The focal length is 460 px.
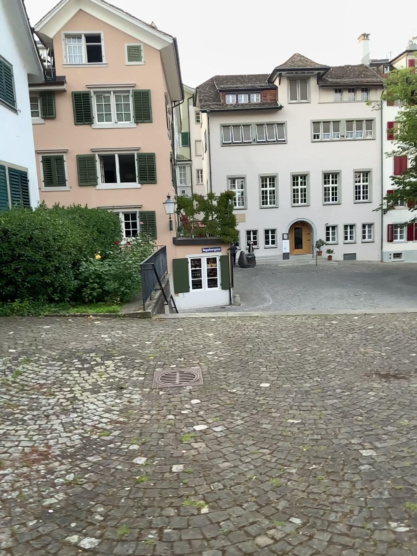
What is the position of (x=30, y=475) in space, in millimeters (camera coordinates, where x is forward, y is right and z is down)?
(3143, -1216, 1354)

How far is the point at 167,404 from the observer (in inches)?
178

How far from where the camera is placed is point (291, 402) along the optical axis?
4469 mm

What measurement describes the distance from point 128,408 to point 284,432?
5.00ft

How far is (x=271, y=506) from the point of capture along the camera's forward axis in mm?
2705

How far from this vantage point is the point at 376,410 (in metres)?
4.14

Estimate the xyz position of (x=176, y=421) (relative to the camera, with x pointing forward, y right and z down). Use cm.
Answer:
(409, -30, 128)

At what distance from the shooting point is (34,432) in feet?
12.7

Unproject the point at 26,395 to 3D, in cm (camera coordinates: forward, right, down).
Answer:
(468, -185, 120)

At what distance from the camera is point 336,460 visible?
128 inches

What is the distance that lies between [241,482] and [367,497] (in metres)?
0.77

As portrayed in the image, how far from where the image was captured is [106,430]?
3908 mm

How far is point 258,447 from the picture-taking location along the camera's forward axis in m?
3.51

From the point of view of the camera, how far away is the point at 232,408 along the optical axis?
4.38 meters
